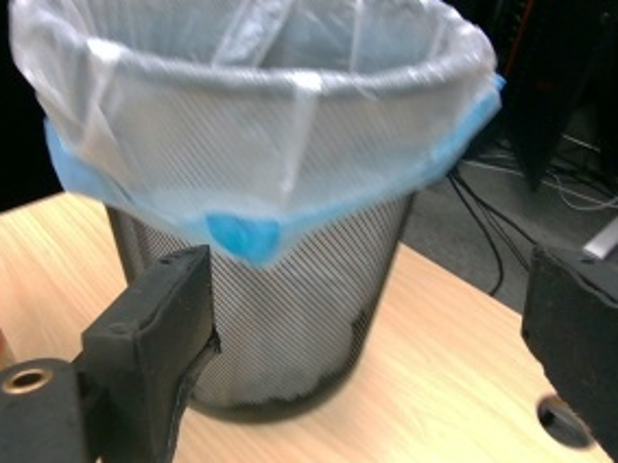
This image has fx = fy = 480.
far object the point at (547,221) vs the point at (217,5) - The point at (547,221)
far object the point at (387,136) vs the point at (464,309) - The point at (464,309)
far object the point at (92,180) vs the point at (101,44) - The point at (92,180)
